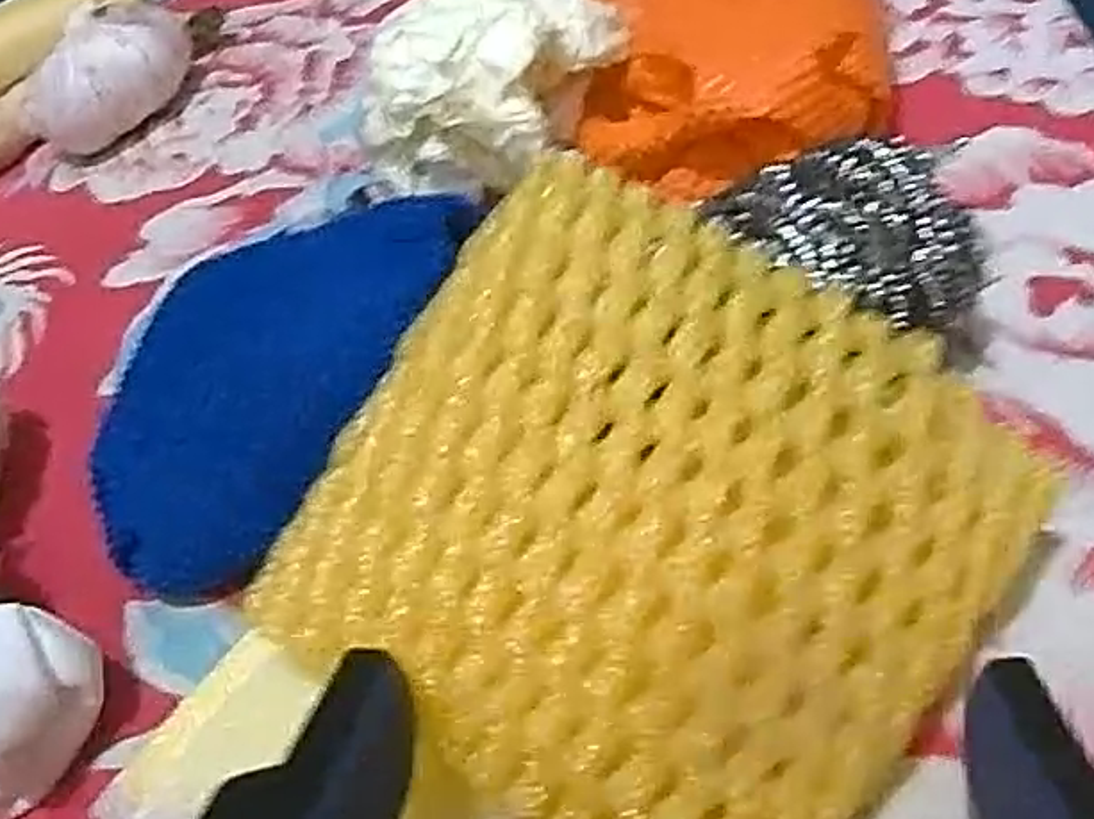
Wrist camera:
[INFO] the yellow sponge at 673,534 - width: 0.083 meters
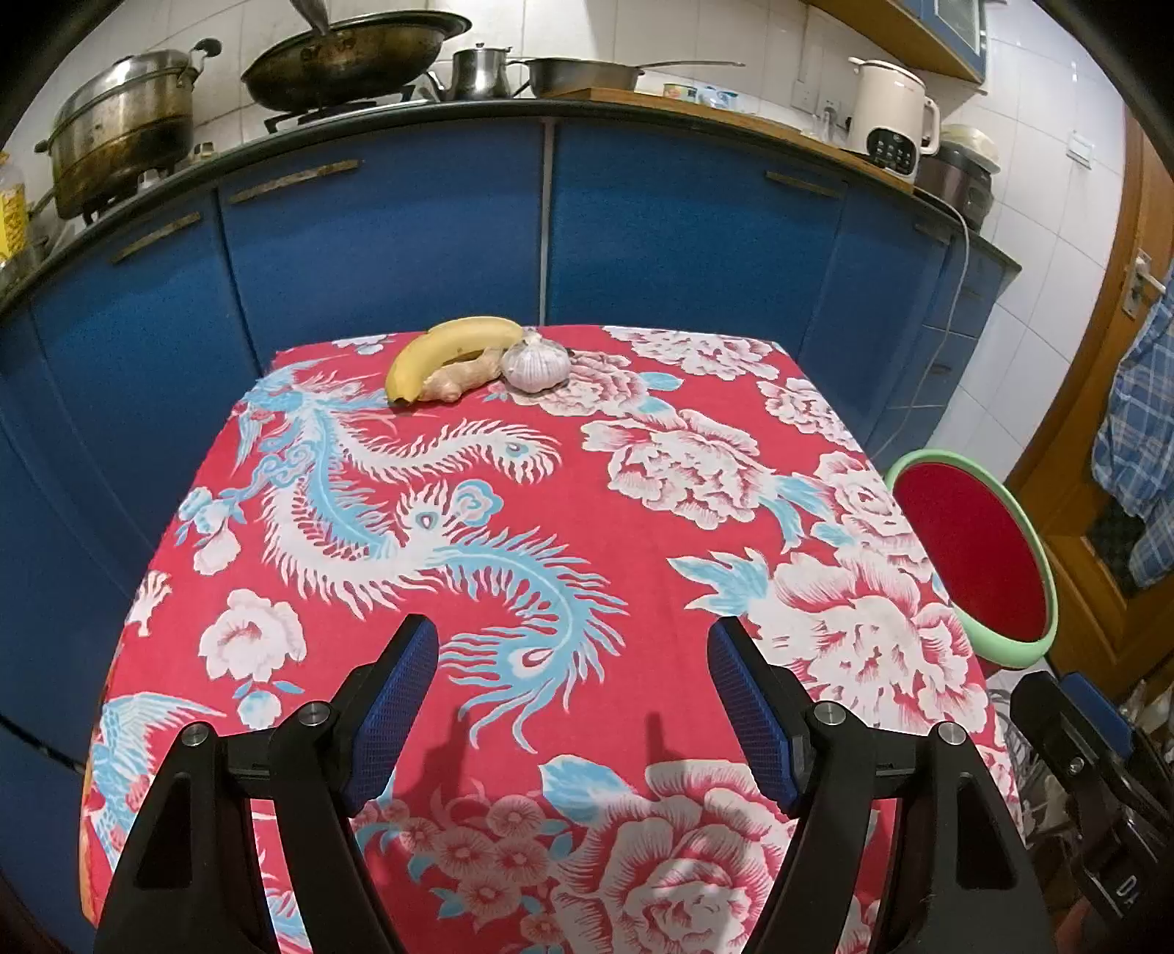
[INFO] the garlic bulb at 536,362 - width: 0.050 meters
